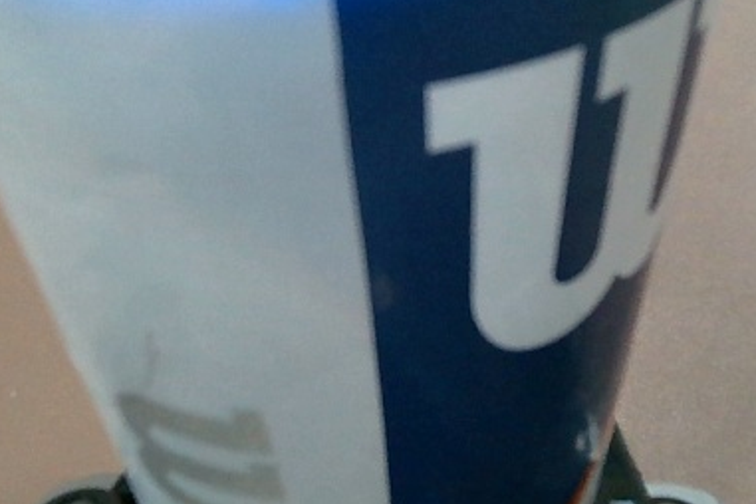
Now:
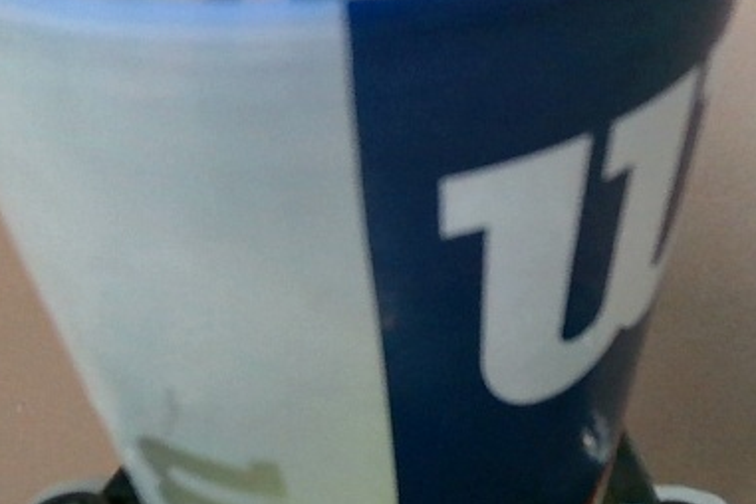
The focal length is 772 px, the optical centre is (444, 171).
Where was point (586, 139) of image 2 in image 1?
moved
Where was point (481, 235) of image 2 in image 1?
moved
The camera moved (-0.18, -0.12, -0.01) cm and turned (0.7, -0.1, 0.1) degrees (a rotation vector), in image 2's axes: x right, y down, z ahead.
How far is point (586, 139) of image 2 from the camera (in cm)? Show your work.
In image 1: it moved, so can't triangulate
Depth ~ 9.3 cm
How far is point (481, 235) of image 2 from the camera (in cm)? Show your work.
In image 1: it moved, so can't triangulate
Depth ~ 8.8 cm
